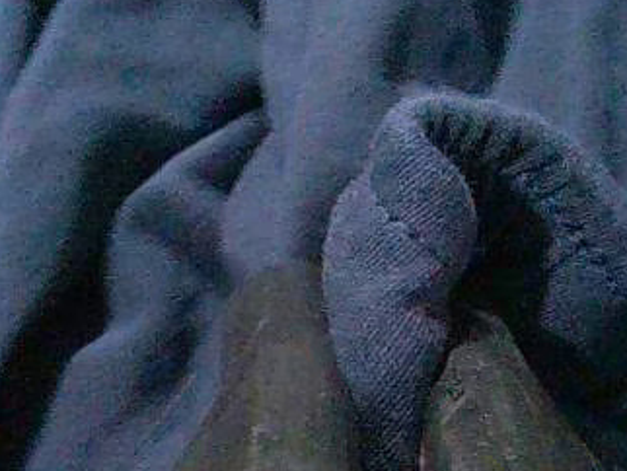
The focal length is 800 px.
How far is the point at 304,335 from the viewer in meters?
0.07

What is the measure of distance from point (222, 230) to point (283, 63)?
25mm

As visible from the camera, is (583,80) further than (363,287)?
Yes

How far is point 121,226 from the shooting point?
0.11m

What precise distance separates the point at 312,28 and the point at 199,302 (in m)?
0.04

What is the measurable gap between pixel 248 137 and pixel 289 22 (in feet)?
0.06

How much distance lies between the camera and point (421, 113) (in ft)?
0.24

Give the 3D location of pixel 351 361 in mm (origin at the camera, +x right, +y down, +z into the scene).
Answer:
(3, 11, 69)

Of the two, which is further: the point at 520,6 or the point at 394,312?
the point at 520,6

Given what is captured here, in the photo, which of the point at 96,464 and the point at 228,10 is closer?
the point at 96,464

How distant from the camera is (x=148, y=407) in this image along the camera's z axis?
4.05 inches

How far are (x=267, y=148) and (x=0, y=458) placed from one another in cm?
5.5

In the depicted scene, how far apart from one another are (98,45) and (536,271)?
73 mm

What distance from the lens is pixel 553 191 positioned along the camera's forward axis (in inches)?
3.13

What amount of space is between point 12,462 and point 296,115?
0.06 m

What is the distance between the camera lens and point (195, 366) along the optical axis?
10.5 centimetres

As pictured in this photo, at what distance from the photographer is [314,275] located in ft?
0.27

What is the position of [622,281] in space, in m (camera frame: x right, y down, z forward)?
(0.033, 0.005, 0.084)

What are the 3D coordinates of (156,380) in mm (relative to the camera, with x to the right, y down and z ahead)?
(-21, 19, 104)

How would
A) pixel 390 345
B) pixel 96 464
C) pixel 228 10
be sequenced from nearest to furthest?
pixel 390 345, pixel 96 464, pixel 228 10

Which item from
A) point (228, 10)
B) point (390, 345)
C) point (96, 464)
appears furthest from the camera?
point (228, 10)

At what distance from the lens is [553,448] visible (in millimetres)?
60

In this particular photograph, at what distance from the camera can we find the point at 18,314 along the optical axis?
10.5cm
